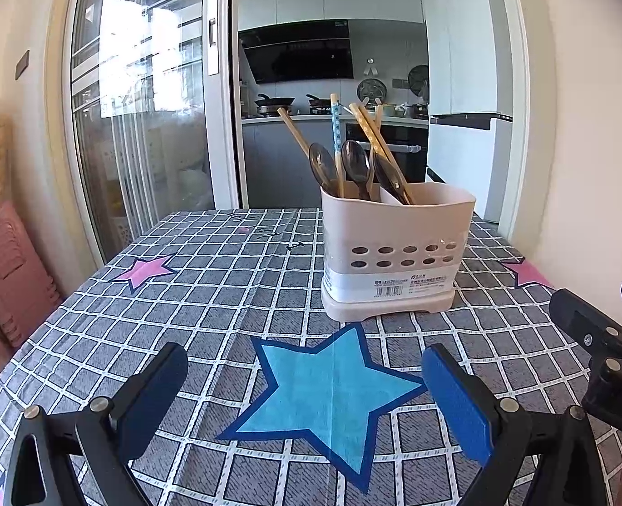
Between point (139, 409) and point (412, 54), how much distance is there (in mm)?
2647

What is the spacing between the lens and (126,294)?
1.091 feet

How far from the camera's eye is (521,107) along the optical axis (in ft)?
1.247

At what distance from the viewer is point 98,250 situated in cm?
86.2

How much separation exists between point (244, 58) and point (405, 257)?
259.8cm

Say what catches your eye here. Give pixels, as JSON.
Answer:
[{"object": "glass door", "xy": [142, 135]}]

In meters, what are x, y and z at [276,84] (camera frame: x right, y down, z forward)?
(-0.295, -1.513, 2.172)

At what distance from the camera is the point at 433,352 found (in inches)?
3.69

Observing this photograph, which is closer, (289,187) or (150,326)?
(150,326)

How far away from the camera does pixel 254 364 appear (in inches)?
9.24

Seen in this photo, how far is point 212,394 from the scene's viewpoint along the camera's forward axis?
7.91 inches

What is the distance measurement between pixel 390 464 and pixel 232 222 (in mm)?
522

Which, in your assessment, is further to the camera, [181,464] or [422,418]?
[422,418]

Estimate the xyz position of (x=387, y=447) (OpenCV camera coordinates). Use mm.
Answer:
(55, 136, 158)

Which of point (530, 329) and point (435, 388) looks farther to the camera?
point (530, 329)

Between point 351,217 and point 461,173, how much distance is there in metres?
0.767

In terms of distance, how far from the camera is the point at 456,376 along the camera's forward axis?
77mm

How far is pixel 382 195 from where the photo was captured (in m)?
0.288
